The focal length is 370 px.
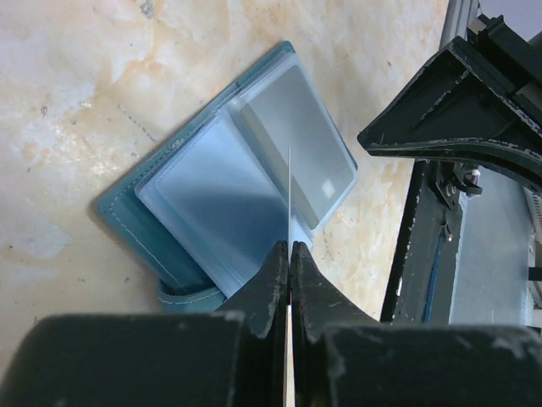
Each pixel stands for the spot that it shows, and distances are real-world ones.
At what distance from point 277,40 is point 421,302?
27.4 cm

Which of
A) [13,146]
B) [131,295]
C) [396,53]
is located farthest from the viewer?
[396,53]

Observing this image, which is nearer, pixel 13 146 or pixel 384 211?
pixel 13 146

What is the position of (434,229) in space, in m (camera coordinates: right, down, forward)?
(0.176, 0.028, 0.383)

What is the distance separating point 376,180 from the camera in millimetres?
309

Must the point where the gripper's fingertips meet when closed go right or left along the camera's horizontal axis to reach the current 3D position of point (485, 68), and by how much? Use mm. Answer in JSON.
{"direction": "right", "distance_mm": 116}

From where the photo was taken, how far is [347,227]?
0.273m

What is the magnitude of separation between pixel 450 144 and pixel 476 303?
1.111ft

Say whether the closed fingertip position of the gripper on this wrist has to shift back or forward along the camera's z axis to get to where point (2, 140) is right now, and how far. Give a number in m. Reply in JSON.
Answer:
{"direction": "back", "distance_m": 0.022}

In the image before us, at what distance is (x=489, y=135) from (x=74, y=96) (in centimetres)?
21.1

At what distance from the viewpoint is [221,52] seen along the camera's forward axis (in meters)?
0.197

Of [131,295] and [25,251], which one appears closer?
[25,251]

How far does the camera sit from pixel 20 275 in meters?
0.128

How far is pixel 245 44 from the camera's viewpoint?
8.25 inches

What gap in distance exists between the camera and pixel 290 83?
0.210 metres

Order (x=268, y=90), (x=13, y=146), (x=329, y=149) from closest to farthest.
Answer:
1. (x=13, y=146)
2. (x=268, y=90)
3. (x=329, y=149)

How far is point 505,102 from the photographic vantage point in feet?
0.636

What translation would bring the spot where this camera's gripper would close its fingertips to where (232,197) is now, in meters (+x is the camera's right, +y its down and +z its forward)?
(-0.026, -0.022, 0.029)

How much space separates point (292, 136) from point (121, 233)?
0.355 feet

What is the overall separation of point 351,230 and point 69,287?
0.636 ft

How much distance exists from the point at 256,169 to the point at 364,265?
5.56 inches

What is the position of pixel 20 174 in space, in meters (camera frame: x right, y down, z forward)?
(-0.086, -0.010, 0.130)

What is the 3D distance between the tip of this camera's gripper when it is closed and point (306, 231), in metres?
0.072

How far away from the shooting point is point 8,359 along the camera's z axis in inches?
4.90

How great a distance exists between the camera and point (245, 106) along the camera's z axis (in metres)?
0.190

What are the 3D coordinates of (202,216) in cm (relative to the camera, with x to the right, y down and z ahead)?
(-3.0, 0.6, 16.3)
